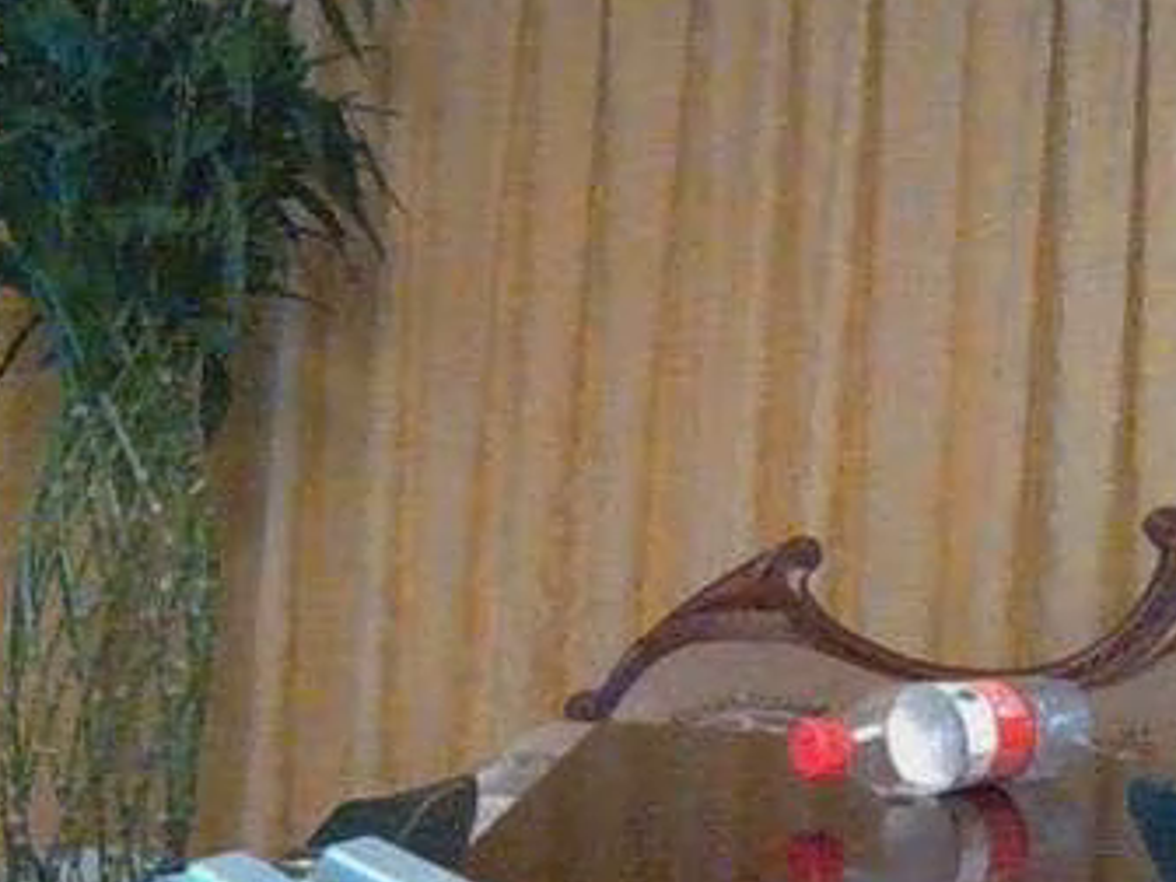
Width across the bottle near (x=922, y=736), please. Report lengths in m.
I'd say 0.059m.
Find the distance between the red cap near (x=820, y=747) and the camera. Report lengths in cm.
Approximately 73.1cm.
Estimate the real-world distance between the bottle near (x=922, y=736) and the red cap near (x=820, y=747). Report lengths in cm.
It comes to 8.0cm.
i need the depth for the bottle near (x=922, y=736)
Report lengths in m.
The bottle near (x=922, y=736) sits about 0.784m away.
